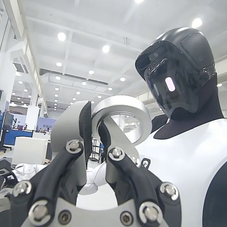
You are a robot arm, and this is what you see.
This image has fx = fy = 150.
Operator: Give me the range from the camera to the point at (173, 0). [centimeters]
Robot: 428.4
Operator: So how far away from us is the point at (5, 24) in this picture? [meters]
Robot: 4.718
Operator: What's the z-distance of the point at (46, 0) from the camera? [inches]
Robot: 165.9
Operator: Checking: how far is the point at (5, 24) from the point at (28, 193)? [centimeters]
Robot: 685.0
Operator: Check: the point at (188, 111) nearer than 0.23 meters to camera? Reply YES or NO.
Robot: NO.
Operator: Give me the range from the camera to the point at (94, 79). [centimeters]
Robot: 811.6
